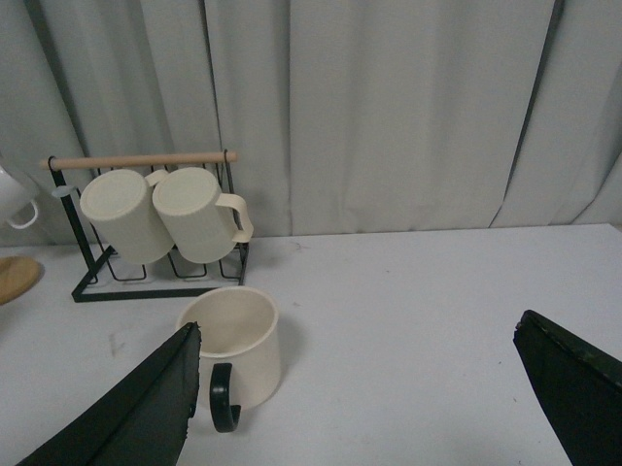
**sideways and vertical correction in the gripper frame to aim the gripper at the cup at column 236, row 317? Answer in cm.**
It's 8.9 centimetres to the left and 21.1 centimetres down in the gripper's frame.

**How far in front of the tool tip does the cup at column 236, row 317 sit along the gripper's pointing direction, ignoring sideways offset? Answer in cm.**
Roughly 23.8 centimetres ahead of the tips.

